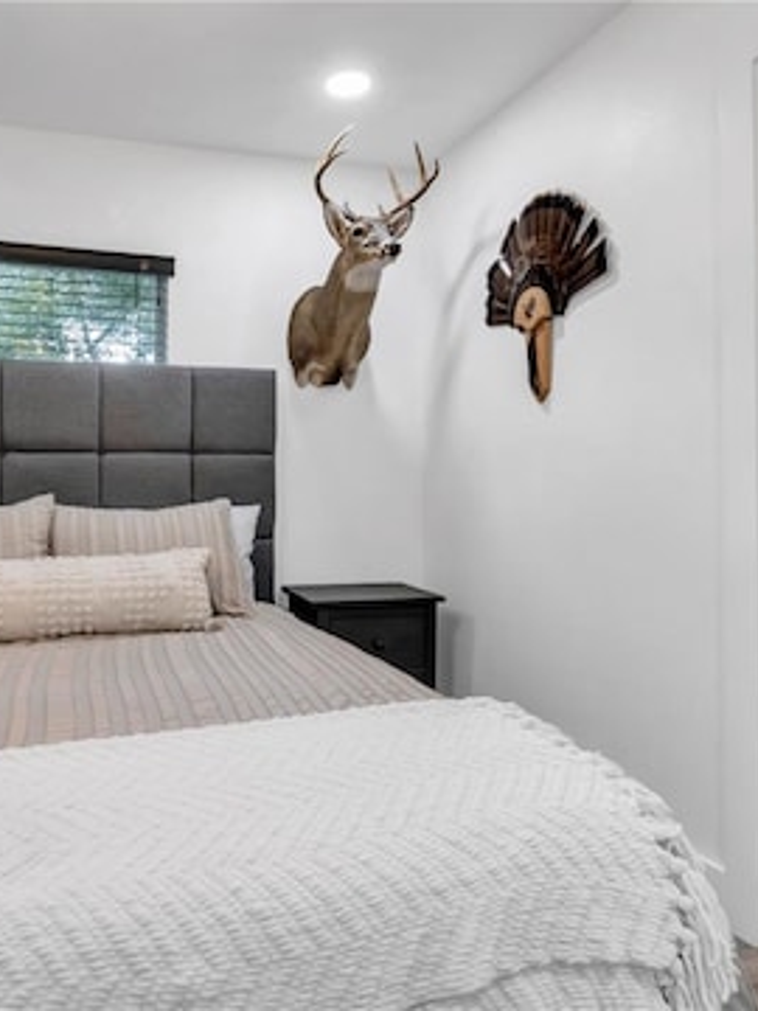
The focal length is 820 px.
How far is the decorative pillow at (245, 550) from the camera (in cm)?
319.7
